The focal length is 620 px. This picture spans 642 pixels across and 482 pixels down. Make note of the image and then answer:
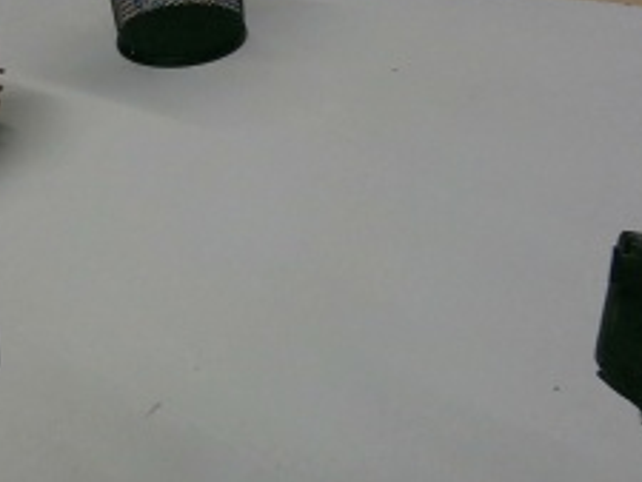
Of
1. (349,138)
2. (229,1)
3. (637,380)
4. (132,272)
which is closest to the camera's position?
(637,380)

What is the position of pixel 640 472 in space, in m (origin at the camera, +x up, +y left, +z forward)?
(-0.062, -0.085, 0.183)

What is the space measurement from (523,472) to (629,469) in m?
0.028

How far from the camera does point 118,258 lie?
9.27 inches

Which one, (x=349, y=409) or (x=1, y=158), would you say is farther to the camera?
(x=1, y=158)

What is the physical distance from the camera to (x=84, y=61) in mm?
360

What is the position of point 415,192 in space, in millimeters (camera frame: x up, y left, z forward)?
(21, -39, 270)

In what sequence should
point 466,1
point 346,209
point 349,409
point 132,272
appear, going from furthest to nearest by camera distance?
point 466,1
point 346,209
point 132,272
point 349,409

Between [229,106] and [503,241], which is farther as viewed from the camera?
[229,106]

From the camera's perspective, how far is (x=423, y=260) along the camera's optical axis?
9.47 inches

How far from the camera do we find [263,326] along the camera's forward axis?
21.4 centimetres

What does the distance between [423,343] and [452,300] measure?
0.022 m

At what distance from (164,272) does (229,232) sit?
0.032m

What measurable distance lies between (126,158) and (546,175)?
7.43 inches

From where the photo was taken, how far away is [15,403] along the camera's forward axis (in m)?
0.187

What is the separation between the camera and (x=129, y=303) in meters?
0.219

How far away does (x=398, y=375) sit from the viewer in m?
0.202

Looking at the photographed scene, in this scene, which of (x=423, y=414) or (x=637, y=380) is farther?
(x=423, y=414)

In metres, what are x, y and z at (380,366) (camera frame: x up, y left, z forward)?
(-0.040, -0.018, 0.204)

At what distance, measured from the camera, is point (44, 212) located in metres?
0.254

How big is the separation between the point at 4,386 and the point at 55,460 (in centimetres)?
3.5

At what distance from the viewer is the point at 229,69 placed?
35.2cm

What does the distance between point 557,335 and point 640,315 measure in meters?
0.136
